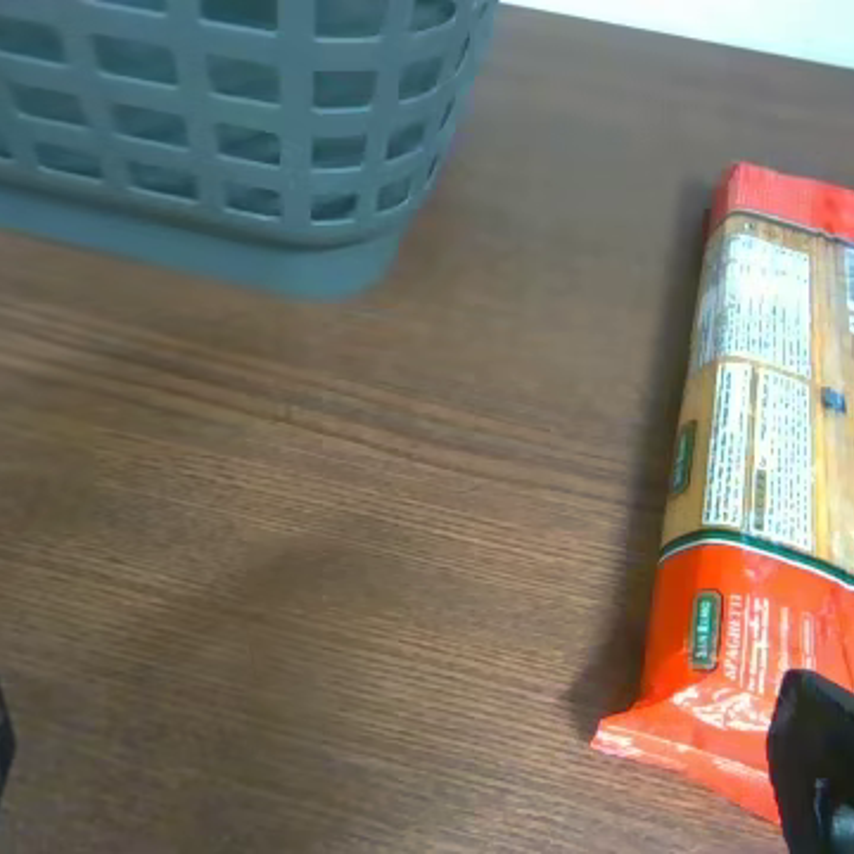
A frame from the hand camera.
please estimate depth for the orange spaghetti packet
Options: 215 mm | 382 mm
-> 215 mm
Which way should I jog the tool to line it up with the orange spaghetti packet, left or right?
Options: left | right
-> right
